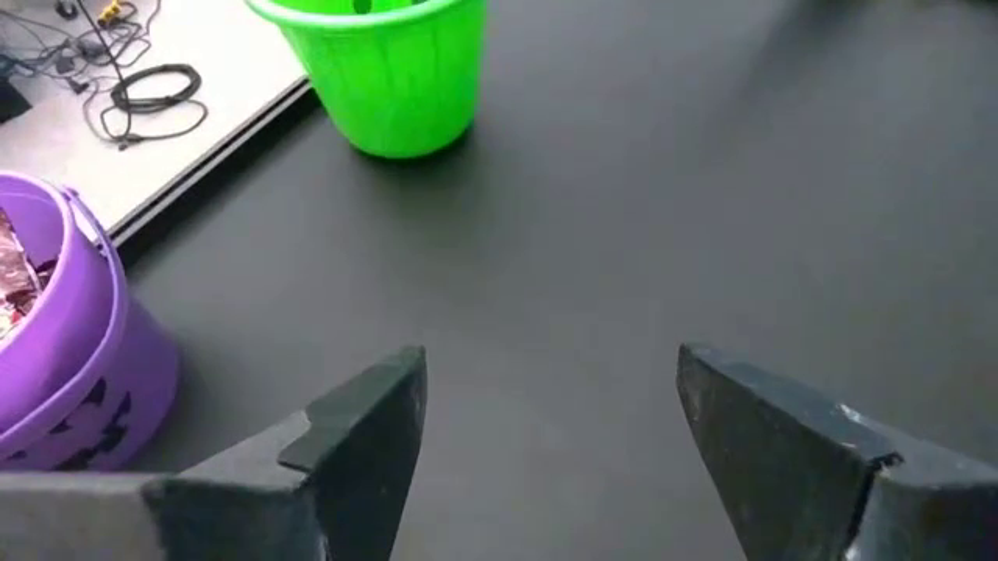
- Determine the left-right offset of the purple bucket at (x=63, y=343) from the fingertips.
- 0.197 metres left.
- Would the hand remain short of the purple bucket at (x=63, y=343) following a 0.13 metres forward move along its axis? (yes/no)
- No.
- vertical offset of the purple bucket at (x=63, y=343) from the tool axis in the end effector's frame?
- 0.040 metres down.
